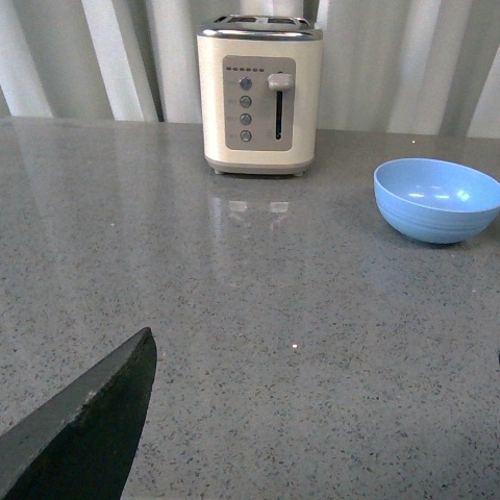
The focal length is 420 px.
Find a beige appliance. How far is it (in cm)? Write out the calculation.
Position in the image: (259, 61)
Endpoints: (201, 94), (318, 94)
Span in pixels = 318 - 201 = 117 px
Real span ≈ 14.2 cm
Depth = focal length * real span / span in pixels = 420 * 14.2 / 117 = 51.0 cm
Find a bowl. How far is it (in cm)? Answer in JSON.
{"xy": [445, 188], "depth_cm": 48.3}
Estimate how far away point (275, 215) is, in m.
0.48
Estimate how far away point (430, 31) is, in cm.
67.3
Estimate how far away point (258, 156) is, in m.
0.54
